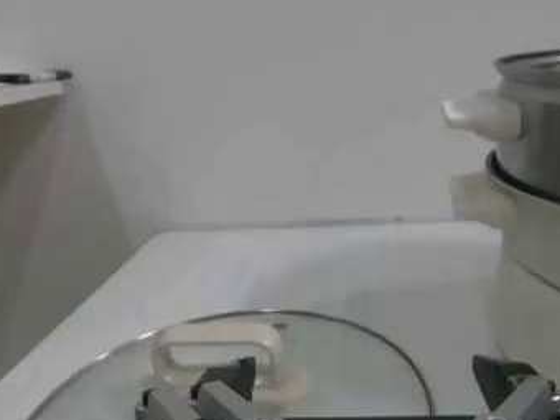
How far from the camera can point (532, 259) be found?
33.4 centimetres

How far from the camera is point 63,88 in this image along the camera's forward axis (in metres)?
0.733

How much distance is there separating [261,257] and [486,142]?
313 mm

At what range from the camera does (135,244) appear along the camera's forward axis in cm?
78.9

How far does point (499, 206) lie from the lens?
1.139 feet

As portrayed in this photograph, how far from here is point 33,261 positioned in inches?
32.57

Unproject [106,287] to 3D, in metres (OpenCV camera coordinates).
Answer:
(-0.189, 0.086, 0.613)

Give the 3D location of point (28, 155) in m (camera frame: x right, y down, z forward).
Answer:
(-0.337, -0.072, 0.775)

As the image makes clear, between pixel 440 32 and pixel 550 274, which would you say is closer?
pixel 550 274

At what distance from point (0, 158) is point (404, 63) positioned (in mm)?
556

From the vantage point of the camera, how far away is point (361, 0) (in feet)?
2.087

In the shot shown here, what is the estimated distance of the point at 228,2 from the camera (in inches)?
26.24

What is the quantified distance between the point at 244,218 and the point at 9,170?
0.331 meters

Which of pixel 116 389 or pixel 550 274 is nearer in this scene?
pixel 550 274

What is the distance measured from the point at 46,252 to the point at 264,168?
351mm

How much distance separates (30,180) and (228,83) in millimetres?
316

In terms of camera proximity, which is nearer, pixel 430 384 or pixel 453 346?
pixel 430 384

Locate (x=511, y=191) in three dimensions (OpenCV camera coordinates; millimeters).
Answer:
(149, -12, 336)

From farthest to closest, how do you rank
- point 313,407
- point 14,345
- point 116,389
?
point 14,345, point 116,389, point 313,407

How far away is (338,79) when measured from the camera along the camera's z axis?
66.9 centimetres

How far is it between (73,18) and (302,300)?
1.506ft

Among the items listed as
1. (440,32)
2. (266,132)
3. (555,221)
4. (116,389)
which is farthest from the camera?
(266,132)

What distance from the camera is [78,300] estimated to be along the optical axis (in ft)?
2.745
